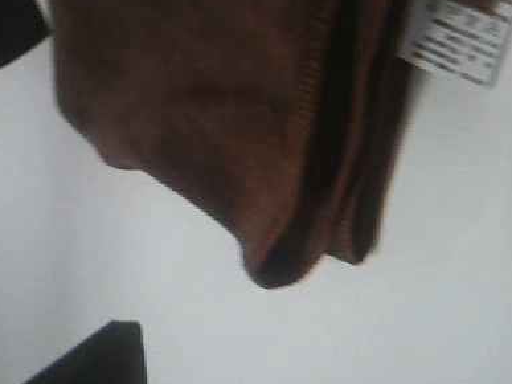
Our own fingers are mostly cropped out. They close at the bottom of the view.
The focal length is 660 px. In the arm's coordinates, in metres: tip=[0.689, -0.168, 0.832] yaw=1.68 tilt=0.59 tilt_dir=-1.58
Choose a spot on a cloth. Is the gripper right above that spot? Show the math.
Cloth: pixel (226, 66)
Where the gripper would land: (501, 243)
Offset right in the picture ~ -0.094 m
Offset up in the picture ~ 0.042 m
Picture right, in the arm's axes = (cos(yaw), sin(yaw)) = (cos(1.68), sin(1.68)) = (-0.109, 0.994)
Picture up, in the arm's axes = (-sin(yaw), cos(yaw)) = (-0.994, -0.109)
Move = offset right * picture right + offset up * picture up = -0.094 * (-0.109, 0.994) + 0.042 * (-0.994, -0.109) = (-0.032, -0.098) m
Target = tip + move = (0.689, -0.168) + (-0.032, -0.098) = (0.657, -0.266) m
Distance to move = sqrt((-0.032)**2 + (-0.098)**2) = 0.103 m
Lined up (within 0.02 m)? 0.103 >= 0.02, so no
